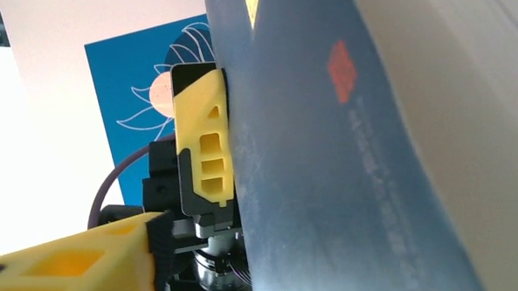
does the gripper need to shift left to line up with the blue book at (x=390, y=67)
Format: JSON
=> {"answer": false}
